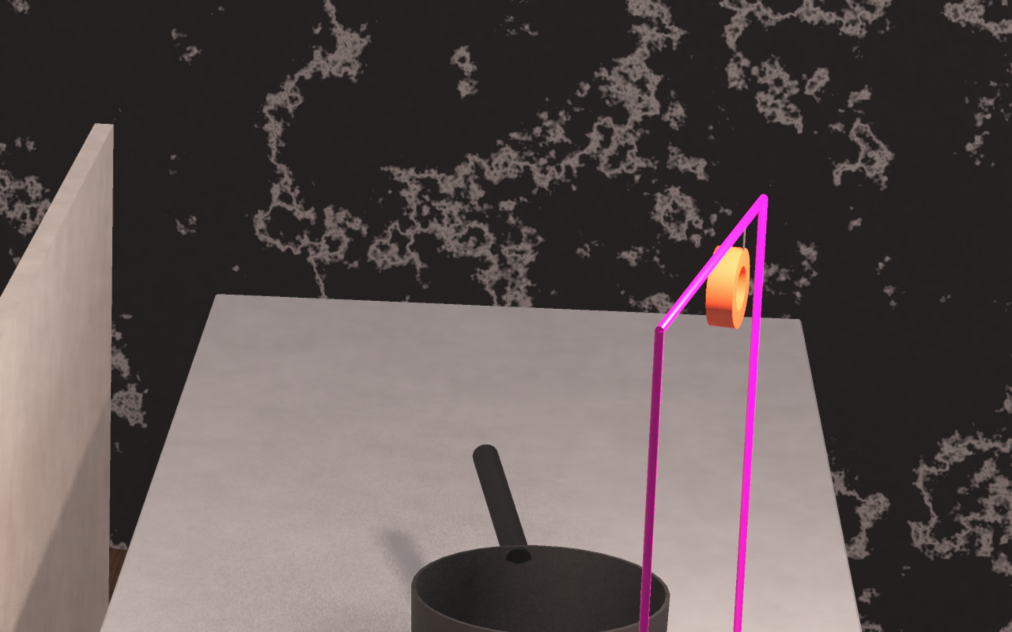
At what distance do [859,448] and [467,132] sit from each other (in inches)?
29.20

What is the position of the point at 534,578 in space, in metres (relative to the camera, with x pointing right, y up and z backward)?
(0.022, -0.210, -2.995)

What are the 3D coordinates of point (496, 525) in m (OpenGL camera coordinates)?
(-0.007, -0.170, -3.028)

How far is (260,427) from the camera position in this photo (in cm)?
362.1

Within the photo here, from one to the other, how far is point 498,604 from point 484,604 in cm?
1.3

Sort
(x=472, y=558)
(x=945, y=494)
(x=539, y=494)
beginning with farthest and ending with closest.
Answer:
(x=945, y=494) > (x=539, y=494) > (x=472, y=558)

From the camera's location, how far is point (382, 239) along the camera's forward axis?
220.77 inches

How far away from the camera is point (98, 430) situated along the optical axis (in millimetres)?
4005

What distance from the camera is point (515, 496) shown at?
136.03 inches

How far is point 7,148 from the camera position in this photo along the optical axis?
5.714 meters

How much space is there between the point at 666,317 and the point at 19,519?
3.883 ft

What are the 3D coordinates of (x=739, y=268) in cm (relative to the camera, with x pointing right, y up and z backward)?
(16.4, 3.3, -262.7)

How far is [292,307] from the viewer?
4021mm

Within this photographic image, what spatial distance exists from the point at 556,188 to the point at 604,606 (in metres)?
2.571

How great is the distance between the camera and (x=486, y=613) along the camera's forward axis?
2993 mm

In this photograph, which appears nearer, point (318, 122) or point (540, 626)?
point (540, 626)

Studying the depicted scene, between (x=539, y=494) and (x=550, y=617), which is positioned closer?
(x=550, y=617)

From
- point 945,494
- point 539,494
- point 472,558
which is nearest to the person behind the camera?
point 472,558

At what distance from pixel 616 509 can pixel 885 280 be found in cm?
206.8

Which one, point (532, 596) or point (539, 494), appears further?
point (539, 494)

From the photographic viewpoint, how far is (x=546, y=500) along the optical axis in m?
3.448

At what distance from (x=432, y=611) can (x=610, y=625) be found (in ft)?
0.657

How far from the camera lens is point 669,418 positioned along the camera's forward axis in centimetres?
370.0
